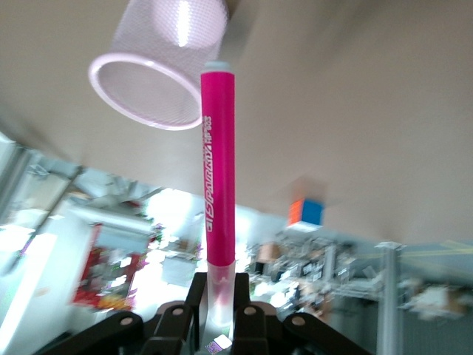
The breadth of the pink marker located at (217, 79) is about 14 mm.
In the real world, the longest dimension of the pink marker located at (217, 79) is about 128 mm.
